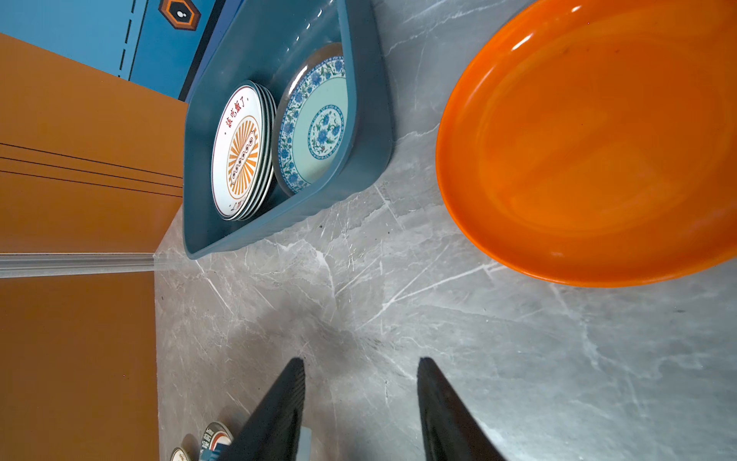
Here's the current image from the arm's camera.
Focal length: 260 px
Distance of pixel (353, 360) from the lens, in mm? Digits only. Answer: 244
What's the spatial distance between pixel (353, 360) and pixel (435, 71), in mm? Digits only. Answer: 248
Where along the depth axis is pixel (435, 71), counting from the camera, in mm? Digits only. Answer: 209
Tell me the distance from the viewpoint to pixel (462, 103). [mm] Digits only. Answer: 176
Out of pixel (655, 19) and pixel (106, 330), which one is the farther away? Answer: pixel (106, 330)
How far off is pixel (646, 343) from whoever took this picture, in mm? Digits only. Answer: 124
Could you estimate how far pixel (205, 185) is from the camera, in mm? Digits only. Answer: 415
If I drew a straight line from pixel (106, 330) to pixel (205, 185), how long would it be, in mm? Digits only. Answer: 614
